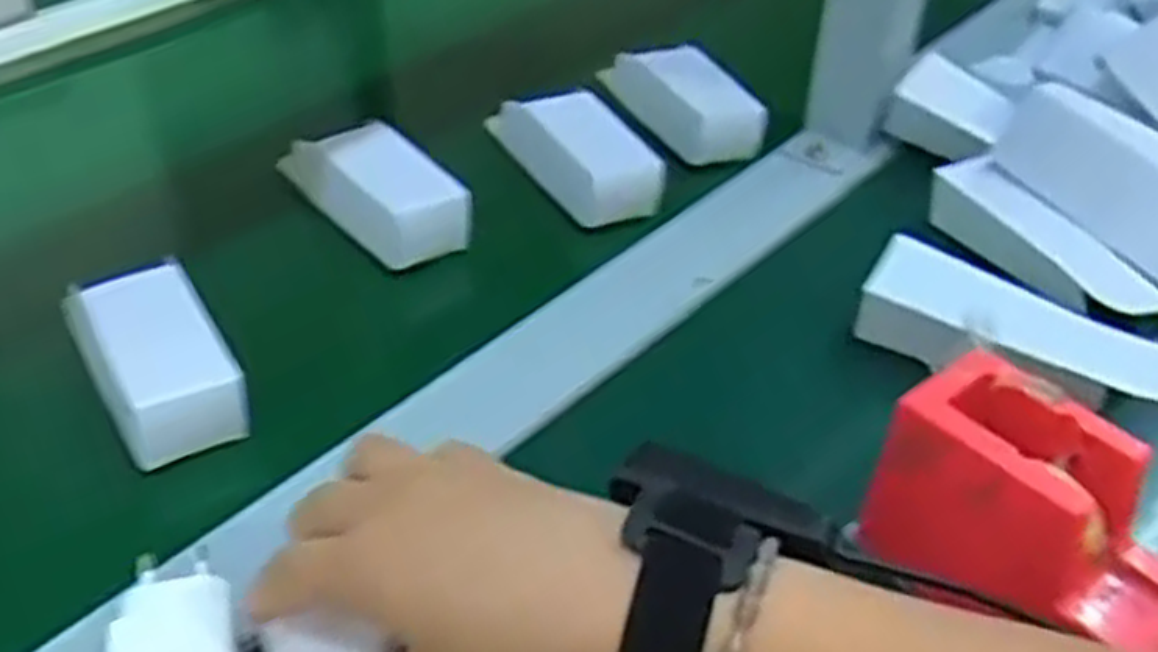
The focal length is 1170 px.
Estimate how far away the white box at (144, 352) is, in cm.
49.8
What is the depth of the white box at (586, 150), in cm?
64.9
